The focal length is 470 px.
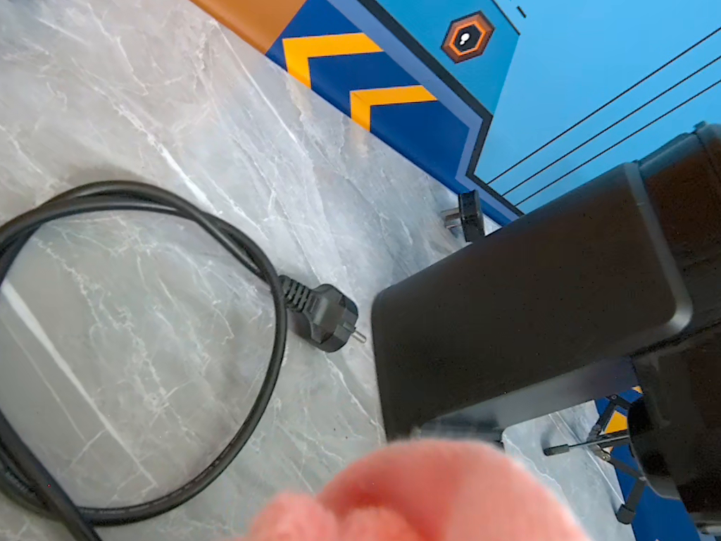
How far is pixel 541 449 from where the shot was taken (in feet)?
1.57

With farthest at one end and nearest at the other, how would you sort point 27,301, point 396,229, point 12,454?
point 396,229 > point 27,301 > point 12,454

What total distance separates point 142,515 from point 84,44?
245mm

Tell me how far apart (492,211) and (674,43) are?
0.843ft

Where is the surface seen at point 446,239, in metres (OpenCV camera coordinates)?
(0.091, -0.029, 0.520)

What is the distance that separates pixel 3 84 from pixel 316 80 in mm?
288

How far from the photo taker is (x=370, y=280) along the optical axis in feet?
1.27

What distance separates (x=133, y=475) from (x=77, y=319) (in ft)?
0.23

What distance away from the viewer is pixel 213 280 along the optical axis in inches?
10.72

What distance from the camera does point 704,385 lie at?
0.748ft

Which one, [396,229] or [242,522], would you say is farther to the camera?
[396,229]

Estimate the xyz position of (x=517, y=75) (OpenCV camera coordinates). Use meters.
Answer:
(0.155, -0.179, 0.501)

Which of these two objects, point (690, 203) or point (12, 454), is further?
point (690, 203)

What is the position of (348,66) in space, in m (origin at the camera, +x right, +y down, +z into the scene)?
(-0.013, -0.177, 0.466)

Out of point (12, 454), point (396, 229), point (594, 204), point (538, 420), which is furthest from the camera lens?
point (538, 420)

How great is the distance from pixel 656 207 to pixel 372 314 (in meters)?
0.19

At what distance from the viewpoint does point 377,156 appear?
1.576ft

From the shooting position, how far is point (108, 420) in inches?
7.83

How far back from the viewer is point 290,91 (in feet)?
1.36

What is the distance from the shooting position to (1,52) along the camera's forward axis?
239mm

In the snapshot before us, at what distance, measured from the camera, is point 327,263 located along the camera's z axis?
0.35 metres

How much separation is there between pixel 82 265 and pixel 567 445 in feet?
1.58

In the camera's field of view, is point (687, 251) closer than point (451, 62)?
Yes
